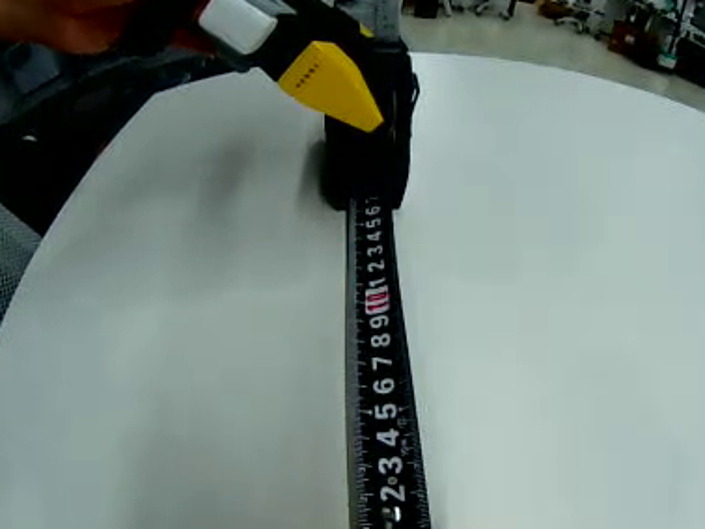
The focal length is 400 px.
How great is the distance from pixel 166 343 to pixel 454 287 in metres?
0.141

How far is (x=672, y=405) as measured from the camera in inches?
5.12

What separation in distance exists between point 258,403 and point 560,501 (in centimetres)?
12.6

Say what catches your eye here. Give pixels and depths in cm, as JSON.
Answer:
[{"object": "case", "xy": [362, 140], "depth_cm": 19.2}, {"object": "blade", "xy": [383, 371], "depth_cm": 14.0}]

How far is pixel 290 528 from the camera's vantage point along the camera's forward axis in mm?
117

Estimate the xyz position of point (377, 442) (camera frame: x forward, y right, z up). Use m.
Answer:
(0.120, 0.007, -0.058)

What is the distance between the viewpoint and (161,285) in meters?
0.201

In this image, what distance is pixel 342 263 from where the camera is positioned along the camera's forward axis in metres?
0.197

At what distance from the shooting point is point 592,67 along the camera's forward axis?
2.533 meters

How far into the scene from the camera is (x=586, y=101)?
340mm

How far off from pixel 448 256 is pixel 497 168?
92mm

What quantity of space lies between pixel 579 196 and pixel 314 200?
6.63 inches

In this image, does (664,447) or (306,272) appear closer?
(664,447)

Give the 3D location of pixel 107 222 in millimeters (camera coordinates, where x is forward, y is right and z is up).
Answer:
(251, -180, 40)

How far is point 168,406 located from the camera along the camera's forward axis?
0.153 meters

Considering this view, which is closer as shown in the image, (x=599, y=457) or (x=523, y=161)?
(x=599, y=457)

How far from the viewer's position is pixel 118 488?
0.129 m
